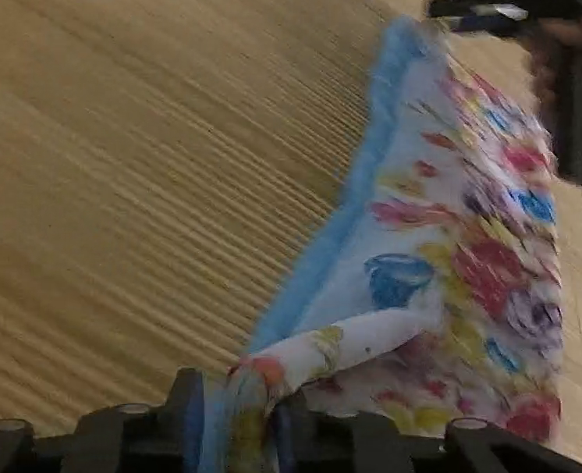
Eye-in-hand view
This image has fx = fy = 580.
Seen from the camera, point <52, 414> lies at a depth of 0.181 metres.
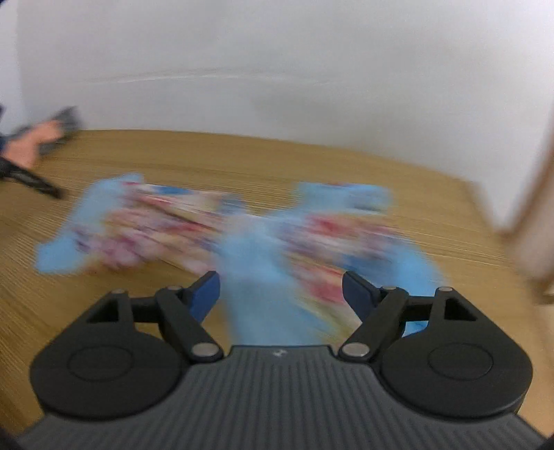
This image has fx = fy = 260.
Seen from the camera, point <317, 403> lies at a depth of 0.044 metres.
